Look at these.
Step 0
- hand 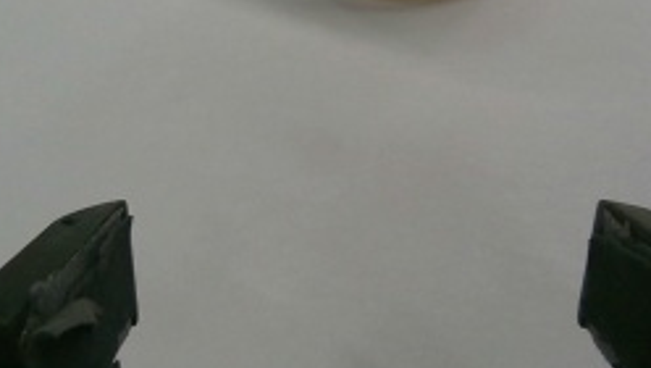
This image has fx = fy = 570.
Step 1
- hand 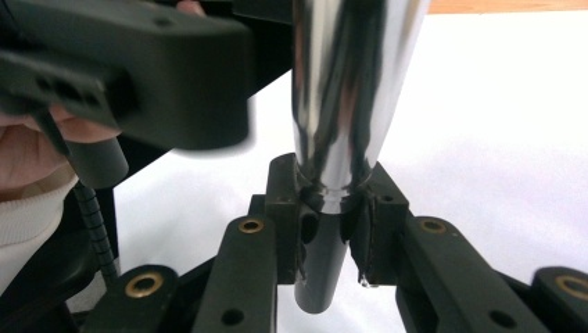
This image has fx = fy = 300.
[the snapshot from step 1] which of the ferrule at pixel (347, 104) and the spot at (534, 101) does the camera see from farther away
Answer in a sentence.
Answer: My answer is the spot at (534, 101).
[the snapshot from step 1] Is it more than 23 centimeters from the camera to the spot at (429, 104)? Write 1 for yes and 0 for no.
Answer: 1
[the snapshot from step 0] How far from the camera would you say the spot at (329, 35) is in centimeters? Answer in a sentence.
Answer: Its depth is about 23.3 centimeters.
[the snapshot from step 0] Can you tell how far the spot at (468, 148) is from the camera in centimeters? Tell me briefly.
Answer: Estimated at 19.3 centimeters.
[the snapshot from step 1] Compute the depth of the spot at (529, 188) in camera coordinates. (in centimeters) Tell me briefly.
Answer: 18.6 centimeters from the camera.
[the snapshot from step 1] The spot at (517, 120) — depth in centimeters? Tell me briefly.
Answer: Somewhere near 22.8 centimeters.
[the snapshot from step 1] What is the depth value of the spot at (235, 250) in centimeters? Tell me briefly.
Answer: Depth: 6.2 centimeters.
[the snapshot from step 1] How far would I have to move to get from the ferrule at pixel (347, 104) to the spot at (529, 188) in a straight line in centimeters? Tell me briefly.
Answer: Approximately 19.0 centimeters.
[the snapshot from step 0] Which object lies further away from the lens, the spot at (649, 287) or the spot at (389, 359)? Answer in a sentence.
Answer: I'd go with the spot at (389, 359).
